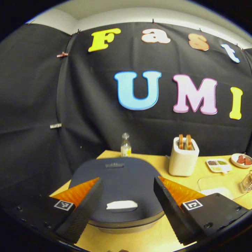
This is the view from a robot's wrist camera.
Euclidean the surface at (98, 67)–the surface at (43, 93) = 48.2 centimetres
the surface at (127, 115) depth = 74.8 centimetres
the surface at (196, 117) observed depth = 65.7 centimetres
